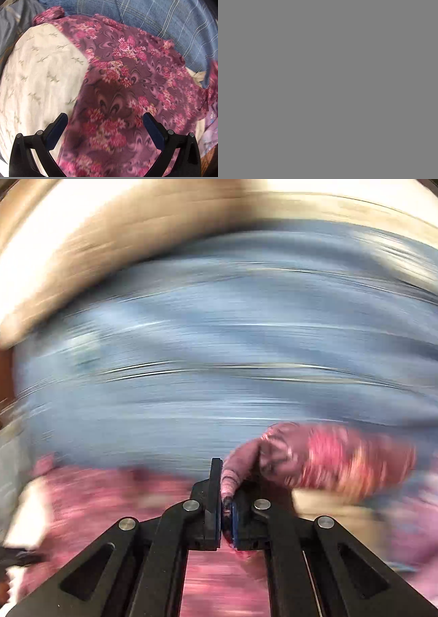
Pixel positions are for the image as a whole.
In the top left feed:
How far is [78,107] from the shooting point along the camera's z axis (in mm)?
124

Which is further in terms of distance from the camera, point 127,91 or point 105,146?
point 127,91

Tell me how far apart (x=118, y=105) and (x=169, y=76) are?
0.186 metres

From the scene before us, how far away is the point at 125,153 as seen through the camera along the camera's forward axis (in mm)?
118

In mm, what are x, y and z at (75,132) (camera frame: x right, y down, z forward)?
(-47, 62, 111)

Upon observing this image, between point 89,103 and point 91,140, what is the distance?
5.6 cm

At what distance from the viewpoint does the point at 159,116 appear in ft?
0.527

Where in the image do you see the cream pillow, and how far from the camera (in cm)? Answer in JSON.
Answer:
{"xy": [37, 73], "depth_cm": 11.9}

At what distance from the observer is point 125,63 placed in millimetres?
169

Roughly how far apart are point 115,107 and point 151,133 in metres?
0.071

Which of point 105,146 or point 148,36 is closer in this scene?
point 105,146

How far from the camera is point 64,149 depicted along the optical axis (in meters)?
0.096

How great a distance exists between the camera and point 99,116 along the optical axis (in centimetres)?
12.7

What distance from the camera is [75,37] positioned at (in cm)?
16.0

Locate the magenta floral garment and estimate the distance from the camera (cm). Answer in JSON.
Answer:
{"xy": [124, 82], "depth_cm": 15.6}

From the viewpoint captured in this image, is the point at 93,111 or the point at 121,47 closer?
the point at 93,111

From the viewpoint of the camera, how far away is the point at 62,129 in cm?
8.3

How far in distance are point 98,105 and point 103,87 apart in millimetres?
31

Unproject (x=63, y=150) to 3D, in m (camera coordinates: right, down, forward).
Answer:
(-0.067, 0.092, 0.096)
